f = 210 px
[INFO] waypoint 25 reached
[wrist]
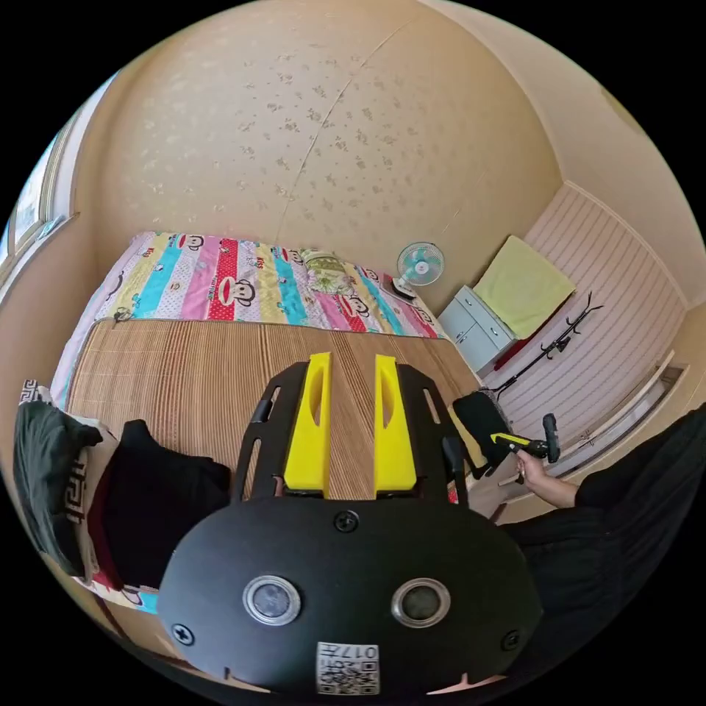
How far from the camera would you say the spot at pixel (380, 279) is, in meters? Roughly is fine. 1.59
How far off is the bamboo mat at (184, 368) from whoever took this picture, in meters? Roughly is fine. 0.50
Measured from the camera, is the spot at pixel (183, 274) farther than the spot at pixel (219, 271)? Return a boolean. False
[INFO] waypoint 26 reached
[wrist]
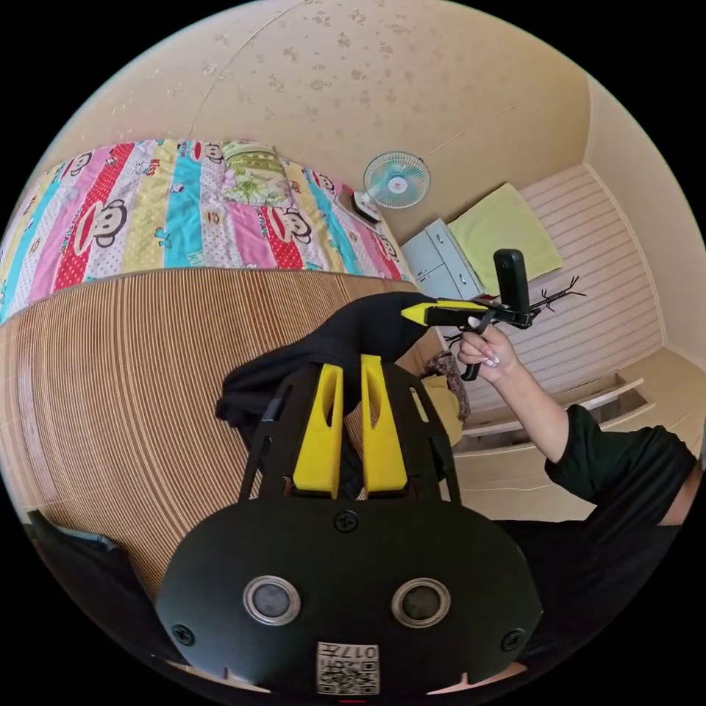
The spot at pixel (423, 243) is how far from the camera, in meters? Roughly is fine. 1.83
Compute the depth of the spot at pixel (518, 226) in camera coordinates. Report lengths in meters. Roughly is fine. 1.32
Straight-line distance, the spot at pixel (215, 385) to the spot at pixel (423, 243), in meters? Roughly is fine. 2.15
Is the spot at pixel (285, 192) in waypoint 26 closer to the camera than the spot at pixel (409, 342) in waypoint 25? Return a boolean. True
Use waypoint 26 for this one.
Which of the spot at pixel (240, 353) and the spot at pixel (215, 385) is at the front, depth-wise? spot at pixel (215, 385)
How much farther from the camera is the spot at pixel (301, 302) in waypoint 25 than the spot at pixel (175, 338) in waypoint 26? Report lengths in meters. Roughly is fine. 0.64
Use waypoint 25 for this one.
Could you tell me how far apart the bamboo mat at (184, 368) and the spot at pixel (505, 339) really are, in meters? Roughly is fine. 2.47
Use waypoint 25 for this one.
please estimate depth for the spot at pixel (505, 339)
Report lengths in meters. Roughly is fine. 1.81
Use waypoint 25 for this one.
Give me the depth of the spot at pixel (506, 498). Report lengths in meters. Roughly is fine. 1.50
